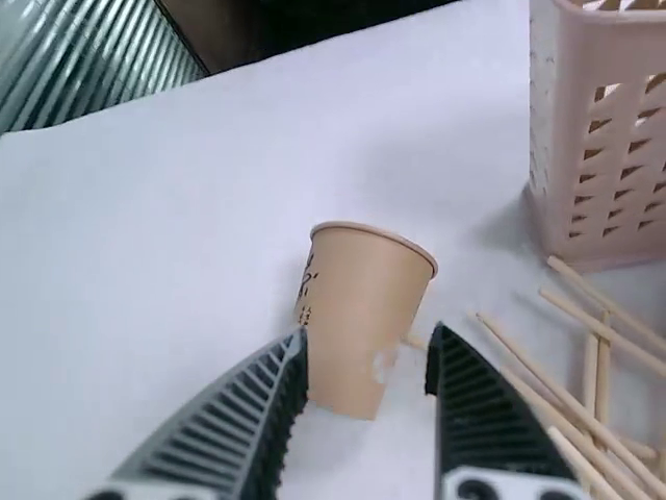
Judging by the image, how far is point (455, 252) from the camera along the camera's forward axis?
0.289m

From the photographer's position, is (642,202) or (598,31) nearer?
(598,31)

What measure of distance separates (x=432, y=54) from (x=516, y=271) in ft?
0.729

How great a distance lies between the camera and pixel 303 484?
0.802 feet

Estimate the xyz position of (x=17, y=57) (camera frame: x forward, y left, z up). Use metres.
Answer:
(0.663, 0.448, 0.272)

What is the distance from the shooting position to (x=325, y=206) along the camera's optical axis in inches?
13.51

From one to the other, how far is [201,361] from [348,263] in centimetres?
13.8

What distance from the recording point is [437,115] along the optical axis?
14.12 inches

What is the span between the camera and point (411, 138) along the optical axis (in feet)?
1.162

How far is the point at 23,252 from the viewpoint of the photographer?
43.0 cm

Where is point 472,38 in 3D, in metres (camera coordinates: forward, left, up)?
(0.396, -0.117, 0.178)

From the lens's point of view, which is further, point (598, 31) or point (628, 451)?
point (628, 451)

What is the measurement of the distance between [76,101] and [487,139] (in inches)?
26.74

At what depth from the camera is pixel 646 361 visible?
0.218 meters

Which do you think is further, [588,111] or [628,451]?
[628,451]

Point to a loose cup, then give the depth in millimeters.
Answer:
[365, 302], 221 millimeters

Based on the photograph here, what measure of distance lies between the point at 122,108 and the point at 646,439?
1.758ft

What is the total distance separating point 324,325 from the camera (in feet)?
0.726
